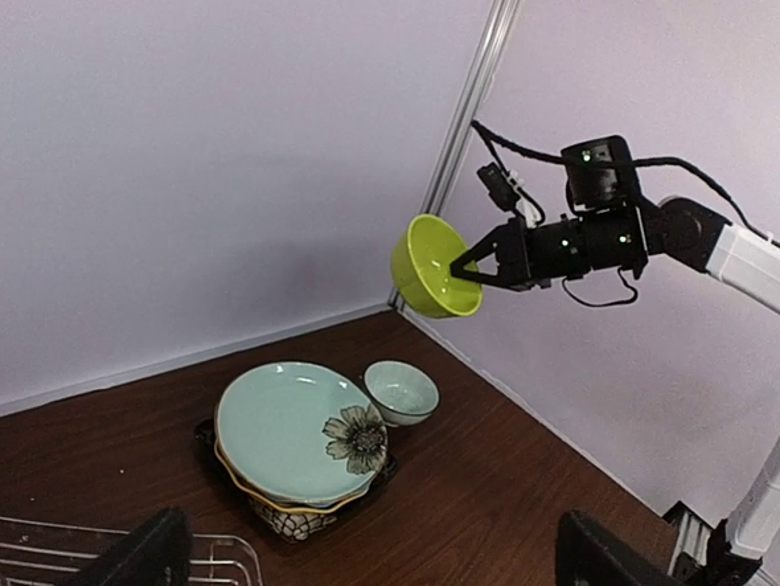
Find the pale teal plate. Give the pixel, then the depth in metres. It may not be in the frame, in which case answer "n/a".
(286, 429), 0.490 m

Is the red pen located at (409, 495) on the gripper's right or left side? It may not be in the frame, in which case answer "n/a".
n/a

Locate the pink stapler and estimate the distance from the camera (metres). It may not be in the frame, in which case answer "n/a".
n/a

